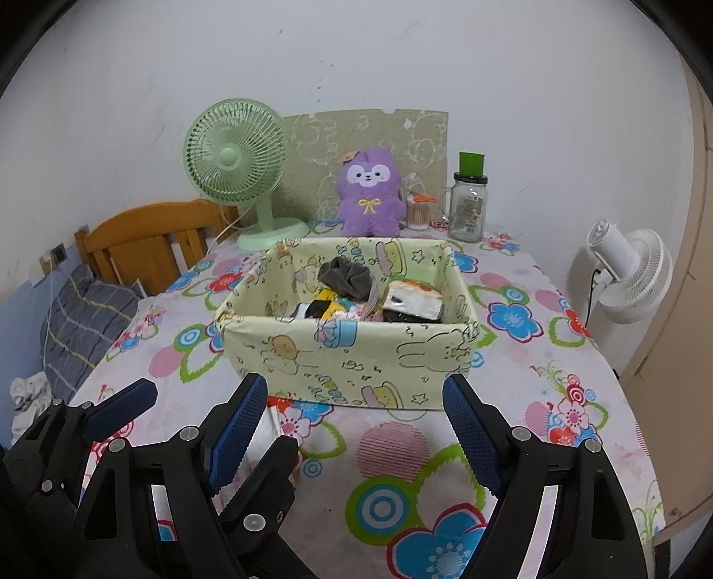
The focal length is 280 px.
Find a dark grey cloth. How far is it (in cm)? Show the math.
Location: (350, 278)
Endpoints: (339, 293), (352, 261)
Size in the image = √((352 − 339)² + (293 − 261)²) = 35 px
Real size ≈ 3.4 cm
Depth = focal length × real size / size in the image = 280 × 3.4 / 35 = 27.2 cm
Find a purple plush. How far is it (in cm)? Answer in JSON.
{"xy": [372, 208], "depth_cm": 52.4}
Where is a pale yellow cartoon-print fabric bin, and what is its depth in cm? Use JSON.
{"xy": [372, 364], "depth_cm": 19.2}
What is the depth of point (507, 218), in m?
0.61
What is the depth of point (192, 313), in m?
0.37
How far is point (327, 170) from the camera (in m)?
0.61
